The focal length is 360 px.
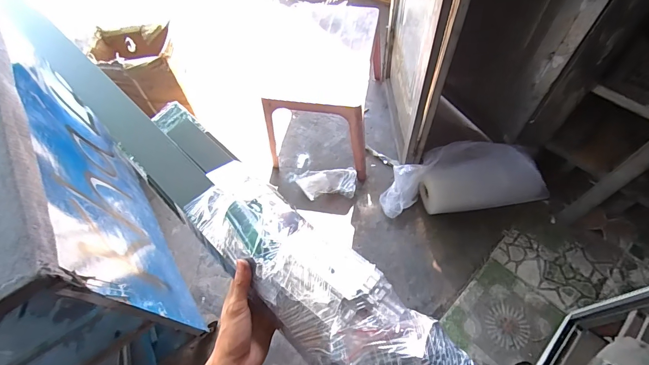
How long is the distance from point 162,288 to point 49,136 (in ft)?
1.880

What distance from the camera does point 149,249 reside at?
1249 millimetres

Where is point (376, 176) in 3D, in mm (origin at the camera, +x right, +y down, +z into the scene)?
(260, -31, 1781)

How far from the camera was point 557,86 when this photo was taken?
1.299 metres

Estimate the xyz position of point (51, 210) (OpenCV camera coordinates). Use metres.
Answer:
(-0.614, 0.063, 0.806)

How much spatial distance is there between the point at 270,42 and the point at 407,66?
63.5cm

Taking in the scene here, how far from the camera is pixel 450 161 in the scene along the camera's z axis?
1.576 metres

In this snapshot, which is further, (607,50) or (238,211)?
(607,50)

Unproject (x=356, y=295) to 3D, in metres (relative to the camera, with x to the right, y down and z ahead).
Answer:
(0.034, 0.122, 0.390)

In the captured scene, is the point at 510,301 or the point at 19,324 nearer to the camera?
the point at 19,324

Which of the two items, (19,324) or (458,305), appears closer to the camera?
(19,324)

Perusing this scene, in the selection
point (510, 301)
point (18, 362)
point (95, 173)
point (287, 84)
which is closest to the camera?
point (18, 362)

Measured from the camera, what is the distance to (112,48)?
1841 mm

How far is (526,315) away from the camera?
4.677 feet

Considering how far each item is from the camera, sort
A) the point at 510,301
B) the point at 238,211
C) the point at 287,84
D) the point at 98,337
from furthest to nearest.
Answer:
the point at 287,84, the point at 510,301, the point at 98,337, the point at 238,211

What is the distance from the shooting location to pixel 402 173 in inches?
63.15

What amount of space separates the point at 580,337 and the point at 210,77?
1.838m

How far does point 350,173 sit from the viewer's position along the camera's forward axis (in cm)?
175.8

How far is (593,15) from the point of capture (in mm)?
1072

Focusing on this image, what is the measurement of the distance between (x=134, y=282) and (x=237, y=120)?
97.7 cm

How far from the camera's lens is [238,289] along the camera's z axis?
0.441 metres

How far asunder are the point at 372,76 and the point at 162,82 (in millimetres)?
1080

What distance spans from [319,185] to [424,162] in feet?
1.665
